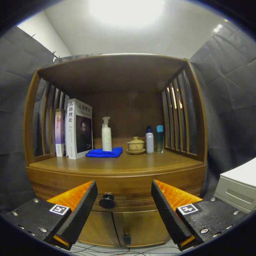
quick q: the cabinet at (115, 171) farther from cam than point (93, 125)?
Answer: no
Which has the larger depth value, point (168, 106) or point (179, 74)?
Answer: point (168, 106)
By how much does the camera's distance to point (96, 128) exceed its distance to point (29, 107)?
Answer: around 35.9 cm
